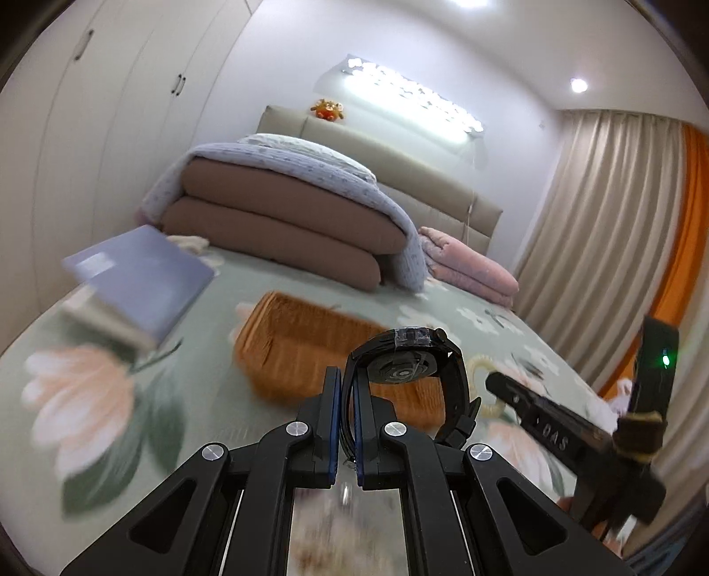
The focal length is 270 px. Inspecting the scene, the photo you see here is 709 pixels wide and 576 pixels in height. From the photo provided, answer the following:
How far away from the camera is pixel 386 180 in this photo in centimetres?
167.1

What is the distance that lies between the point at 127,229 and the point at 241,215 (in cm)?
115.4

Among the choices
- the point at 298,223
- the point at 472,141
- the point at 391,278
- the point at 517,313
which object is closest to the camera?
the point at 298,223

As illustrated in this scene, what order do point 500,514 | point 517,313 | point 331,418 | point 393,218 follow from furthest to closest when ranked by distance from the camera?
point 517,313 → point 393,218 → point 331,418 → point 500,514

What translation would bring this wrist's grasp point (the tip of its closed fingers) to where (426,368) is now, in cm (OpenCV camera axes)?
(3.8, -0.3, 0.0)

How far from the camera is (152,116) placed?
2.983 feet

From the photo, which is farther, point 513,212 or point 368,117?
point 513,212

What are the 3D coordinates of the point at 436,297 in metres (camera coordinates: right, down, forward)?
(0.337, -0.023, 1.022)

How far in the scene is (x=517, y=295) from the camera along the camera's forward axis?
208.0 cm

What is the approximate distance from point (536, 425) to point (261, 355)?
1.004ft

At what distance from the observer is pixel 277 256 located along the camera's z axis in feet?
2.208

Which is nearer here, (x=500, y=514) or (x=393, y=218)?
(x=500, y=514)

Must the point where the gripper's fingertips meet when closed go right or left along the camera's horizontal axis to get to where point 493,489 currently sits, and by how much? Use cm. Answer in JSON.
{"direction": "right", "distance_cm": 3.6}

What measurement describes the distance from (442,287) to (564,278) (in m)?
1.235

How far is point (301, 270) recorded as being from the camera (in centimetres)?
70.9

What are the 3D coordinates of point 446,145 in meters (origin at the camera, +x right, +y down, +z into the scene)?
(0.751, -1.217, 1.760)

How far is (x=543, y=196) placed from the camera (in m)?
1.960

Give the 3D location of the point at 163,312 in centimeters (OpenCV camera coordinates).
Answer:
(-25.4, 1.2, 31.3)

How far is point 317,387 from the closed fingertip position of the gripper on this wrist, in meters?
0.136

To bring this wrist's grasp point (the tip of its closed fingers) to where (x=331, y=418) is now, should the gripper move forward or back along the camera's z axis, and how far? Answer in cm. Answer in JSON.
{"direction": "back", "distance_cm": 4.5}

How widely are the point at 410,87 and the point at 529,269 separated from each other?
1.764m

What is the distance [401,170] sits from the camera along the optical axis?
5.412 feet

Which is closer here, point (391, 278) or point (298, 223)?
point (298, 223)

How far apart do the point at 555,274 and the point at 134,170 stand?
287.3cm

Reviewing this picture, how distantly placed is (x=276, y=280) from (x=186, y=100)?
5.216 feet

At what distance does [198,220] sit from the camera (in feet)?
1.914

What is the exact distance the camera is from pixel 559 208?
1706 millimetres
